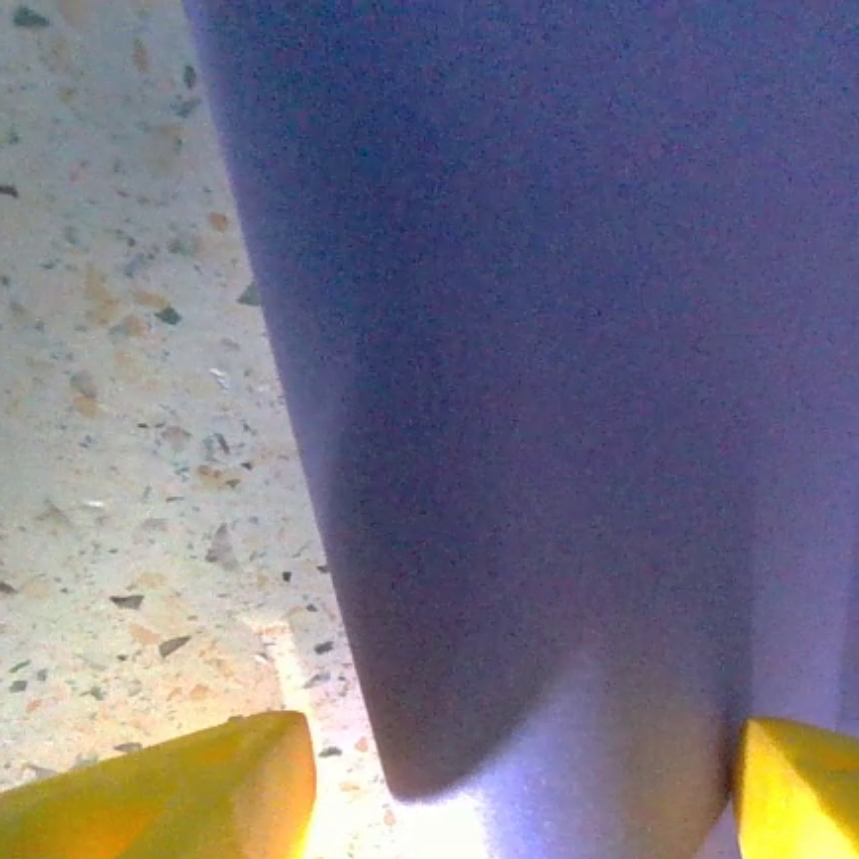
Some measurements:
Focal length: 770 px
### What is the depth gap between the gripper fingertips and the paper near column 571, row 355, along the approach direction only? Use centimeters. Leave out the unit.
1.3

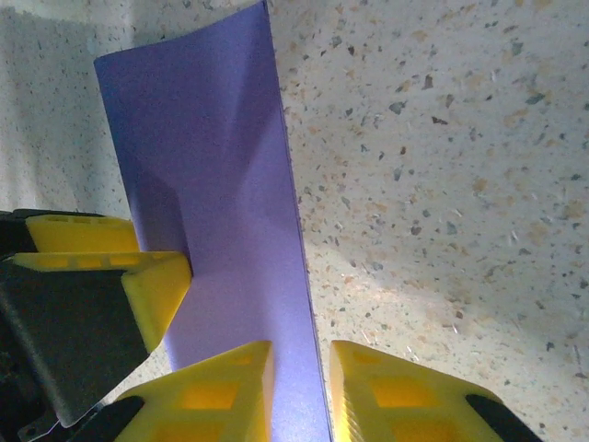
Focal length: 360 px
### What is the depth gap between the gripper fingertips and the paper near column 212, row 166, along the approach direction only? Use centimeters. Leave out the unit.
7.7

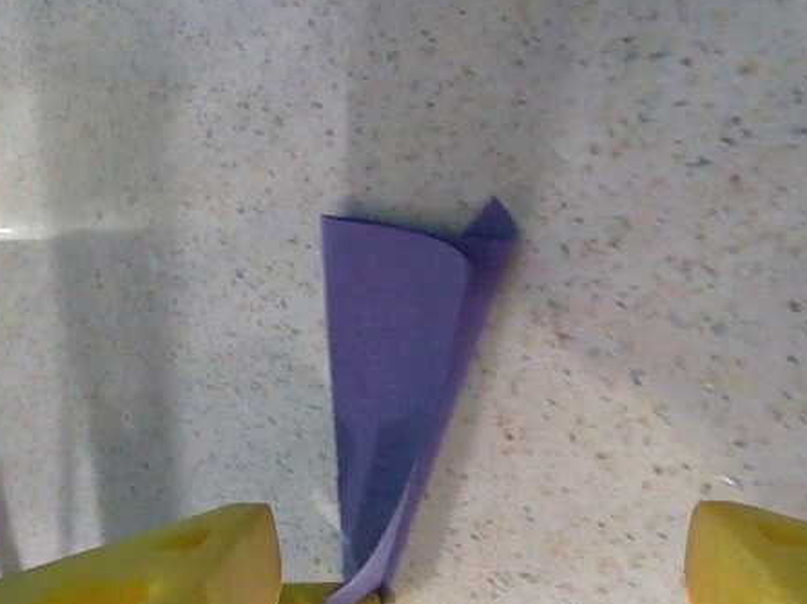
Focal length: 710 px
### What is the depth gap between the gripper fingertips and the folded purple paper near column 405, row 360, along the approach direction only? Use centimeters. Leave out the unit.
12.8

